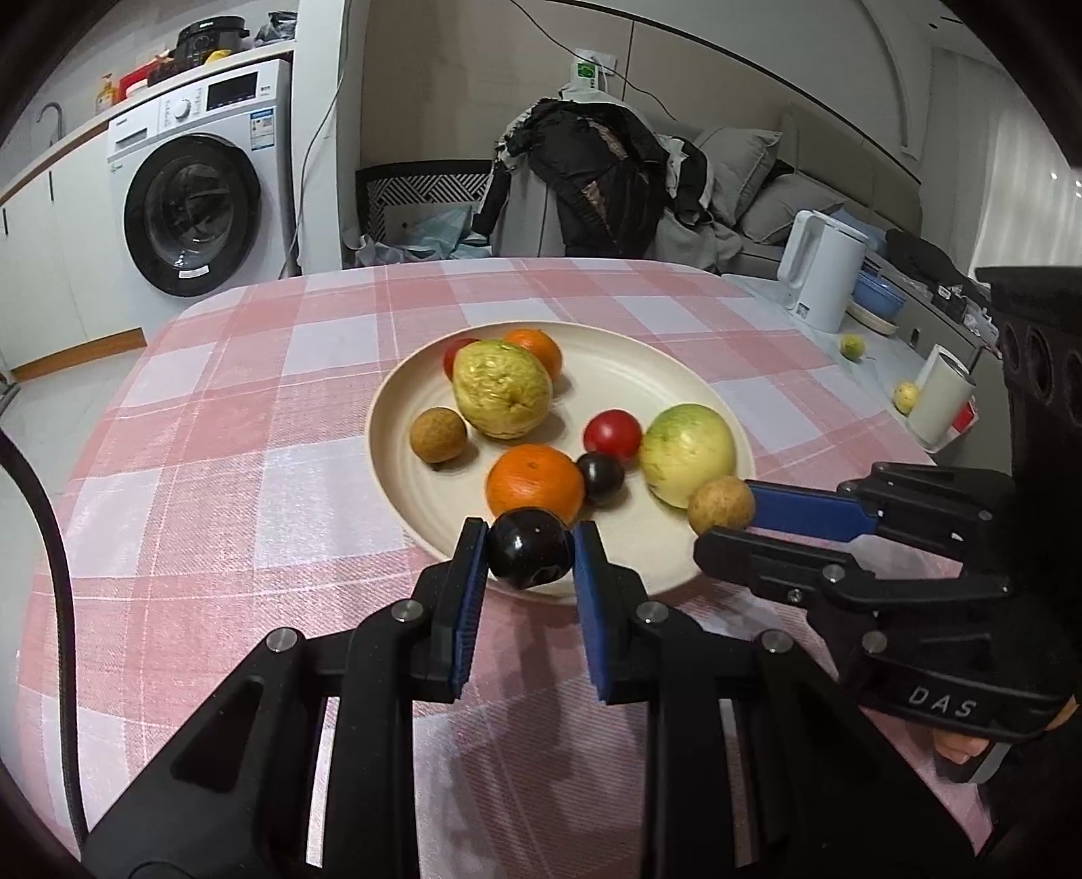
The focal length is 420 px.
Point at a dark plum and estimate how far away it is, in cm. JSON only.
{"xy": [600, 477], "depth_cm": 18.2}
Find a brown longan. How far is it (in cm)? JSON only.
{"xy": [438, 437], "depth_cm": 18.6}
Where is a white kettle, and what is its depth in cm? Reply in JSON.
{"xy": [822, 271], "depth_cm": 60.0}
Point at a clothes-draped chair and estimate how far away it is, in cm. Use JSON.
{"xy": [596, 183], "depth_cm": 77.8}
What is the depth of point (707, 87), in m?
1.23
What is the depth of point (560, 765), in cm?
10.5
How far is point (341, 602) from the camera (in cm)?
14.3
